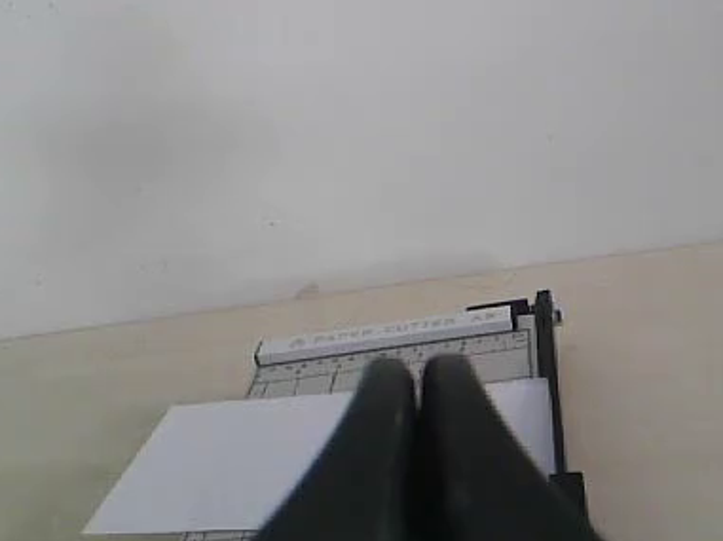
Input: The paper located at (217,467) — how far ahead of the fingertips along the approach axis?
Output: 31.3 cm.
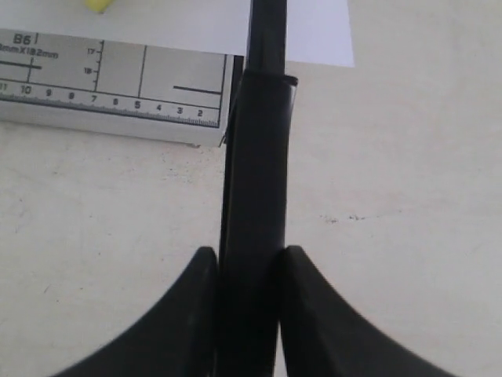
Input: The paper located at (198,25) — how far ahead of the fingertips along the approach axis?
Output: 11.1 cm.
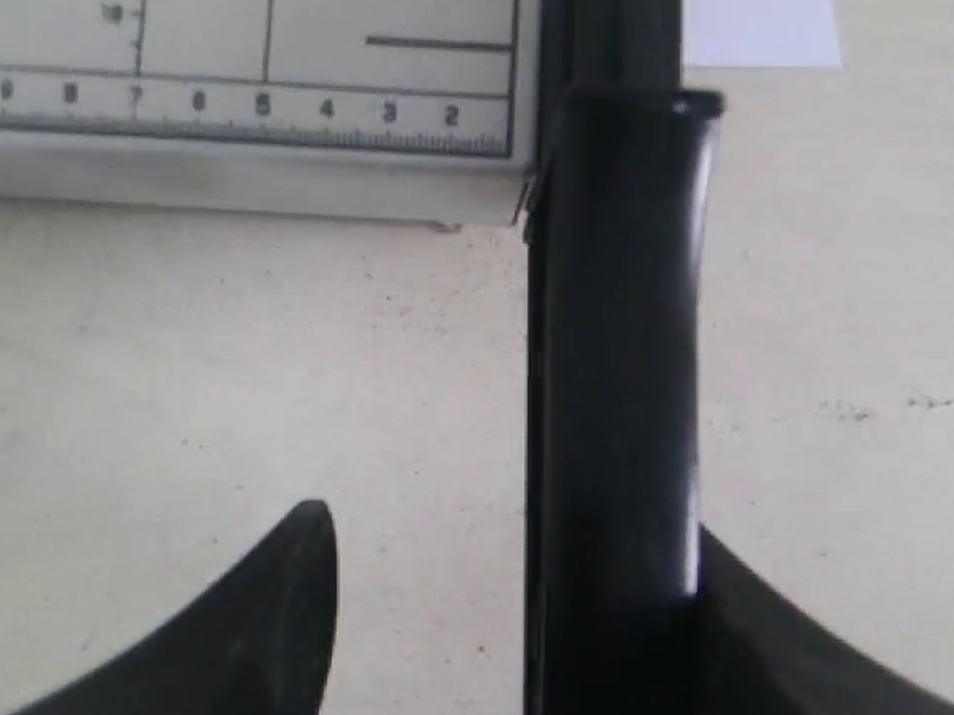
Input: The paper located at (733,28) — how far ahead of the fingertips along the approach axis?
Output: 7.9 cm.
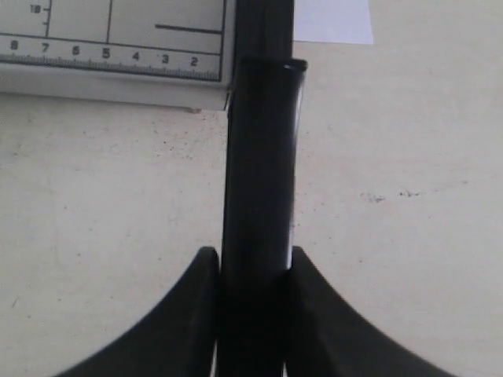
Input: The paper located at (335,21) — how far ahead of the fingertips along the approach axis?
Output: 9.3 cm.
